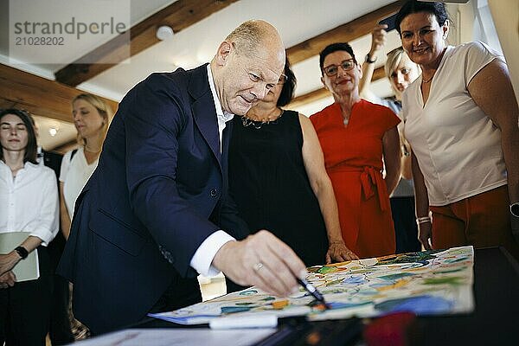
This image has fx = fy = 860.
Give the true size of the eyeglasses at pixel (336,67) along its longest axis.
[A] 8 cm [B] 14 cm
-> B
